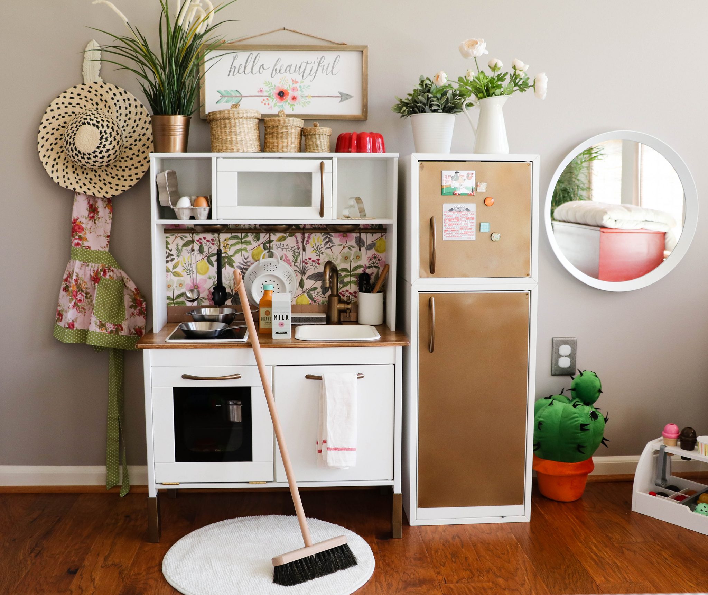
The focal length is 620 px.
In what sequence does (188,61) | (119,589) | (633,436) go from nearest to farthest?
(119,589)
(188,61)
(633,436)

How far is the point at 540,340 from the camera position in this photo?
2.97m

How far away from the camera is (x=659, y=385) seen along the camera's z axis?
10.0 ft

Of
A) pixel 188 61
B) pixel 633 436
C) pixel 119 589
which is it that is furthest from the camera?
pixel 633 436

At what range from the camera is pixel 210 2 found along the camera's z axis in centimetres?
252

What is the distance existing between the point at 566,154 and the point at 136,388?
2263 mm

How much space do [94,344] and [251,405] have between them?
0.81 m

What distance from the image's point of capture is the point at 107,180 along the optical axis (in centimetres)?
268

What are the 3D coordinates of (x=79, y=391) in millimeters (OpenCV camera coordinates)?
(-1265, 433, 2871)

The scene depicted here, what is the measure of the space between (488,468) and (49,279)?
208 cm

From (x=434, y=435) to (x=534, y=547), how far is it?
1.84 ft

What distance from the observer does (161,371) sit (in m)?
2.35

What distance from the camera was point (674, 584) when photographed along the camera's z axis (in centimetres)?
216

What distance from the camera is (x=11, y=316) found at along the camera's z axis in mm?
2809

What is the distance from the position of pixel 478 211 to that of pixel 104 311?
165 centimetres

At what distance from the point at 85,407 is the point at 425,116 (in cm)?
200

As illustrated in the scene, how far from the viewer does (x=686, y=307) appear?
9.96 feet

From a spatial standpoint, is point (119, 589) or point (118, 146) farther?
point (118, 146)

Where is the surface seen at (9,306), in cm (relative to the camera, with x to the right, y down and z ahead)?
(-155, 4, 280)

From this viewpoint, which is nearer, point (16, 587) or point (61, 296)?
point (16, 587)

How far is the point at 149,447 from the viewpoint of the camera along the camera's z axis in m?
2.37

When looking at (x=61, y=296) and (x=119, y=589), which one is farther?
(x=61, y=296)

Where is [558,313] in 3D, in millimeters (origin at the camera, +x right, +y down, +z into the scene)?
(973, 74, 2971)
